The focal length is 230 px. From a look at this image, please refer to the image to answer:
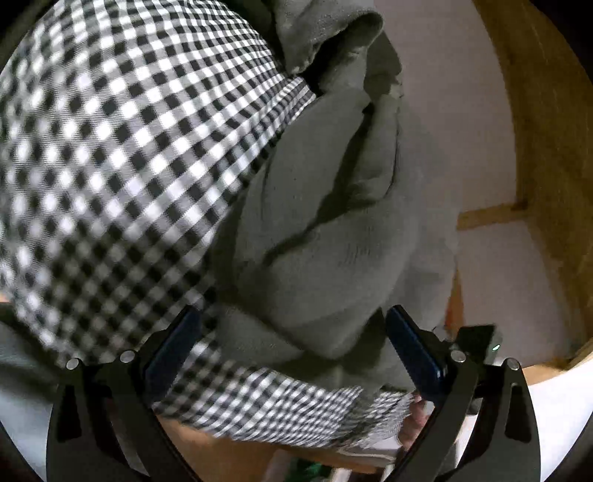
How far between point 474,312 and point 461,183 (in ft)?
2.770

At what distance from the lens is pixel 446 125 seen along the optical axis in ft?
3.262

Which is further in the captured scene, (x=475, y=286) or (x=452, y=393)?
(x=475, y=286)

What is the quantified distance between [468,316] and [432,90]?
131.6cm

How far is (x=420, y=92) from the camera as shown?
0.912 m

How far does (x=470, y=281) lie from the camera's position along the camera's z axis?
110.6cm

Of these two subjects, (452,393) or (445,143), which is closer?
(452,393)

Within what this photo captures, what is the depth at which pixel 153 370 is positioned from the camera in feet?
0.200

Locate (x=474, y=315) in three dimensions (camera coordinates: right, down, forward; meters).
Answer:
(1.056, 0.392, 0.976)

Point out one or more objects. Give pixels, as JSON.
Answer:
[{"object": "black-and-white checked bedcover", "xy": [111, 148]}, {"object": "grey knit garment", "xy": [333, 230]}]

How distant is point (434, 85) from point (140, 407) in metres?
1.506

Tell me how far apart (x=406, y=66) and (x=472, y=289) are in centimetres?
135.4

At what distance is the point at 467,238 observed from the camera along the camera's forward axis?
1250 millimetres

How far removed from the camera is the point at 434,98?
35.71 inches

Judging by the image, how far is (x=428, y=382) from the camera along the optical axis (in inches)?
2.47

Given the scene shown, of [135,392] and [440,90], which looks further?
[440,90]

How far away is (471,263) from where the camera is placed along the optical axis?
1.152 metres

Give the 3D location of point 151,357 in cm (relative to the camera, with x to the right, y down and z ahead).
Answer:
(-5.1, 3.9, 6.4)
